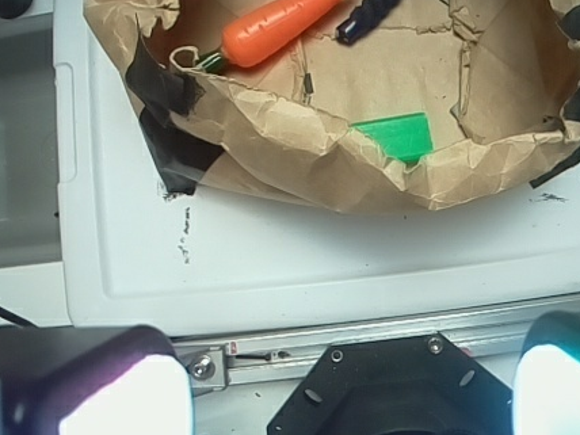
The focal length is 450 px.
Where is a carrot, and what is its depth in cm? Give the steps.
Pixel: (285, 21)
Edge pixels: (269, 4), (289, 43)
Apparent span = sqrt((289 - 269)**2 + (43 - 4)**2) = 44 px
Actual span ~ 2.6 cm
Depth = focal length * actual span / apparent span = 450 * 2.6 / 44 = 26.6 cm
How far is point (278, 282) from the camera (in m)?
0.290
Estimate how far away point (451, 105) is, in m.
0.295
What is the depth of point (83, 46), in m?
0.307
